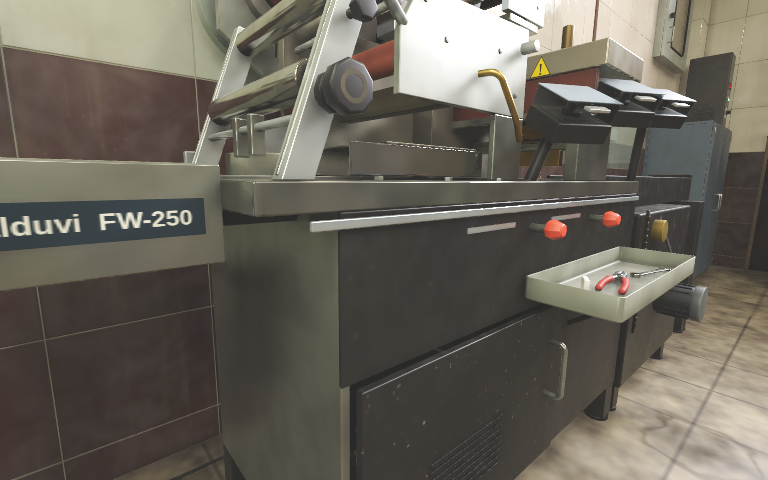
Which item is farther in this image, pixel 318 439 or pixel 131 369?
pixel 131 369

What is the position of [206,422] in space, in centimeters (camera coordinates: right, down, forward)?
(-51.0, 52.5, 107.5)

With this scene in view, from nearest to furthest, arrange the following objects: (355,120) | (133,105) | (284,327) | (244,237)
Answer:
1. (284,327)
2. (244,237)
3. (355,120)
4. (133,105)

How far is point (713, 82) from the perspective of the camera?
2.990 m

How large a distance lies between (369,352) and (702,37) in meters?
4.286

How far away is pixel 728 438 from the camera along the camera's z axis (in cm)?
111.6

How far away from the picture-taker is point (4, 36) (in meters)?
0.719

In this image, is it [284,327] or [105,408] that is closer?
[284,327]

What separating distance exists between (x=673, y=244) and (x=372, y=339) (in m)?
1.440

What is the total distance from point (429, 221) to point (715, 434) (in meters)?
1.279

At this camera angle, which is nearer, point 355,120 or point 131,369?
point 355,120

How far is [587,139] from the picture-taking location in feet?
2.169

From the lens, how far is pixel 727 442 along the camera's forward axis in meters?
1.101

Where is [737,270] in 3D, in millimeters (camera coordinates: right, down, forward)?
(3041, 262, 3216)

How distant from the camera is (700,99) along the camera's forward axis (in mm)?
3059

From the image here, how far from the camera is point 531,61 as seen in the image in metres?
0.896

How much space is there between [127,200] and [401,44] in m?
0.404

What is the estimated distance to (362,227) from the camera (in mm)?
441

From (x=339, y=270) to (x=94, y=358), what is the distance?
0.808 meters

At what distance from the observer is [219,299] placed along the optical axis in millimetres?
807

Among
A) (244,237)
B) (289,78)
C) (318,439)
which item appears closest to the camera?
(289,78)

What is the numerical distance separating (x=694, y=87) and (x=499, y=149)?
348.4 centimetres

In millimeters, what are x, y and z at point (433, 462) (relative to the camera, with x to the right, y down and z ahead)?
(77, 344, 578)
